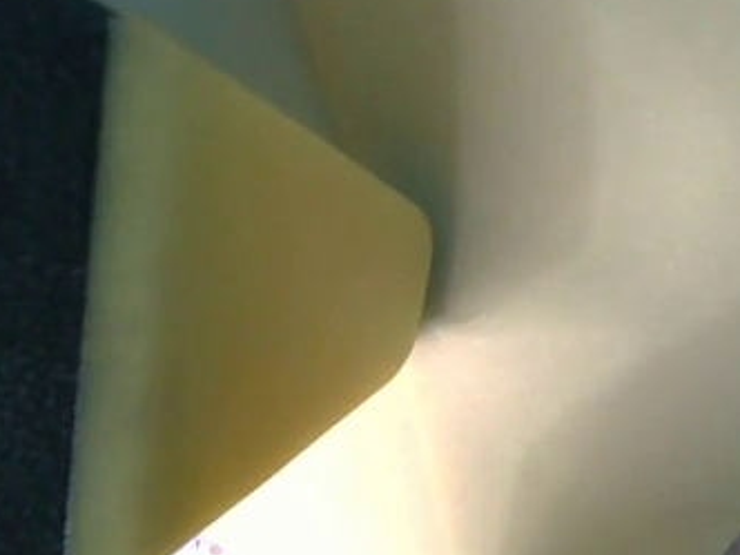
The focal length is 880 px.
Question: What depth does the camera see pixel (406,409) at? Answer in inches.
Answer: The depth is 3.5 in.

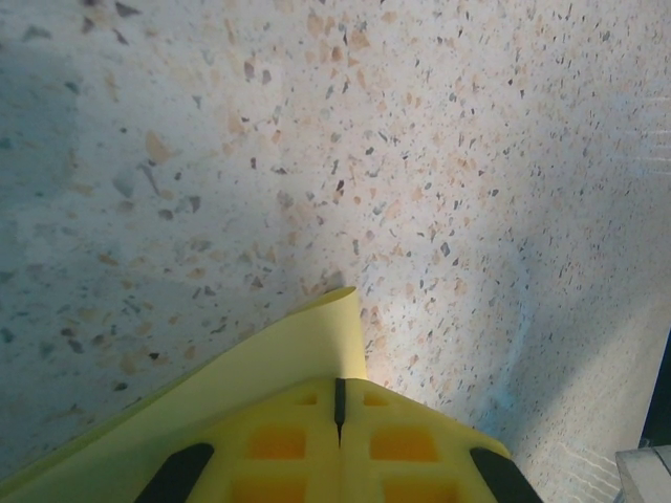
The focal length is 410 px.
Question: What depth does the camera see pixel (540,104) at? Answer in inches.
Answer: The depth is 5.3 in.

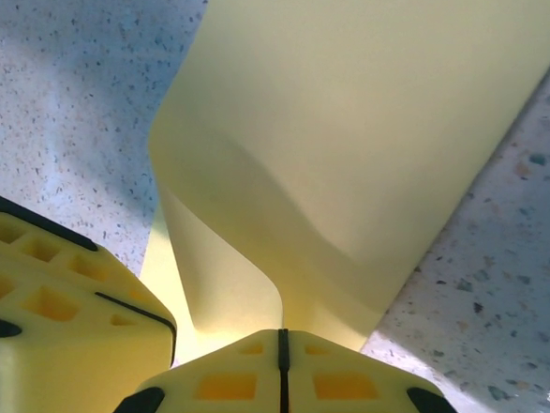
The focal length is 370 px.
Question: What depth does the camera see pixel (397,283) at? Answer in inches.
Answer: The depth is 3.7 in.

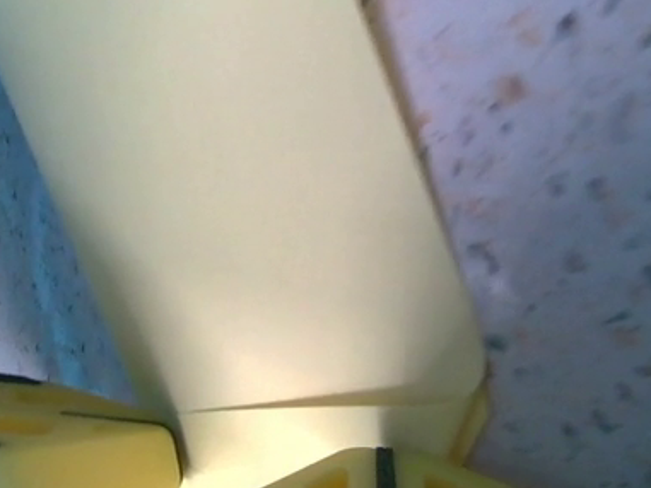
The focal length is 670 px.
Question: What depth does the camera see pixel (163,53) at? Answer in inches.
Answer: The depth is 4.4 in.

